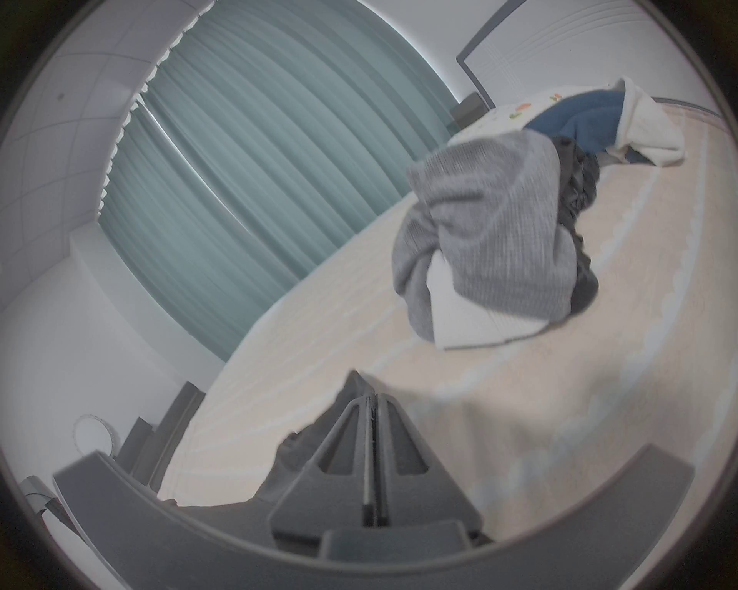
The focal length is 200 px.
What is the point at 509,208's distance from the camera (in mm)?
106

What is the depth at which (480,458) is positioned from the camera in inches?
3.64

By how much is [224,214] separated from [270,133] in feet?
2.336

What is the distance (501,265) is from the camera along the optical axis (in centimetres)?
10.7

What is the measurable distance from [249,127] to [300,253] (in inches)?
39.91

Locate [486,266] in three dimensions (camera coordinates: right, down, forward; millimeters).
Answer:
(74, -18, 113)

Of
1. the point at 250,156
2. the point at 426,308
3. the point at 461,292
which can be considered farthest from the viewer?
the point at 250,156

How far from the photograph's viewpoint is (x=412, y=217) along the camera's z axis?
0.227 meters

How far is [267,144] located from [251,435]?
5.229ft

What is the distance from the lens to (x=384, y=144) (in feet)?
3.635

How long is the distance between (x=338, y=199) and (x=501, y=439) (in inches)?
56.13

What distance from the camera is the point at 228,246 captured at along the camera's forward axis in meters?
1.414

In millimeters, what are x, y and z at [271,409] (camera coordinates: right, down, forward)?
(-178, 211, 315)

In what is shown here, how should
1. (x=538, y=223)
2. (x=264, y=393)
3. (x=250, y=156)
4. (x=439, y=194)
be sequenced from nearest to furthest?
1. (x=538, y=223)
2. (x=439, y=194)
3. (x=264, y=393)
4. (x=250, y=156)

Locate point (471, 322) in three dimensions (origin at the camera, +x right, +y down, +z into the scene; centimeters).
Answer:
(8.1, 2.2, 14.6)

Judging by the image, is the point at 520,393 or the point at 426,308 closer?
the point at 520,393

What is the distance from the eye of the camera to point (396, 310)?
10.92 inches

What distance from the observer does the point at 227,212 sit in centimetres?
128.8

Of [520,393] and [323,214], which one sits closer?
[520,393]

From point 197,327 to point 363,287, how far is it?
7.949 feet

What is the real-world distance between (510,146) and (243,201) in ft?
5.397

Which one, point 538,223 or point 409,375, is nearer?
point 538,223

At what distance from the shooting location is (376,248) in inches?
23.59
